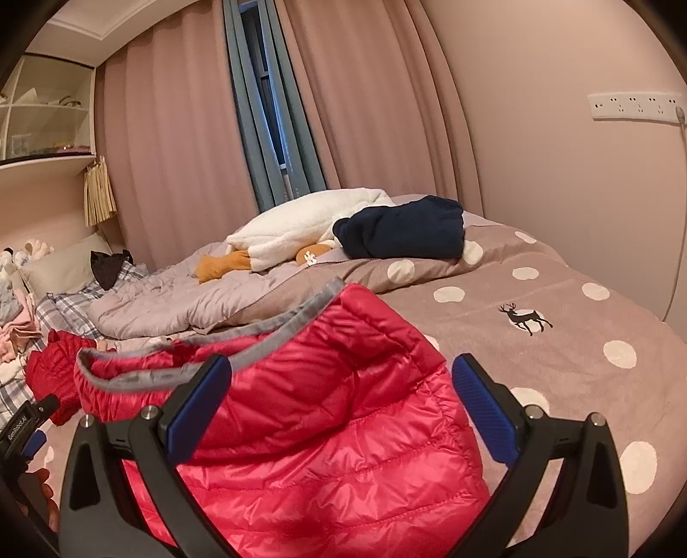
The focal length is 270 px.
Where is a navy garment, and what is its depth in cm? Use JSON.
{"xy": [425, 227], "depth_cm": 59.3}
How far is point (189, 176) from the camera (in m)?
1.245
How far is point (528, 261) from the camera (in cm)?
53.4
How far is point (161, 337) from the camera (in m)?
0.641
